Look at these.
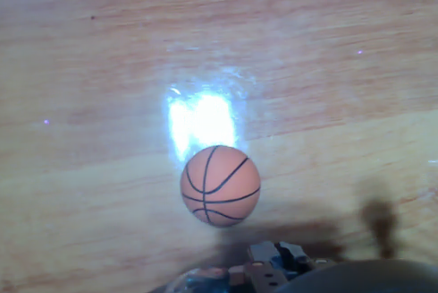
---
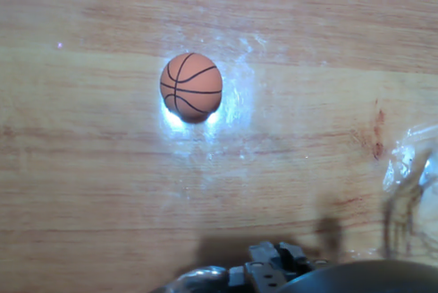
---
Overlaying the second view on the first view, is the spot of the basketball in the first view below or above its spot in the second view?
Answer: below
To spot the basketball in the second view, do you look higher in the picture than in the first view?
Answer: yes
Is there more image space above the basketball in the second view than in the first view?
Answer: no
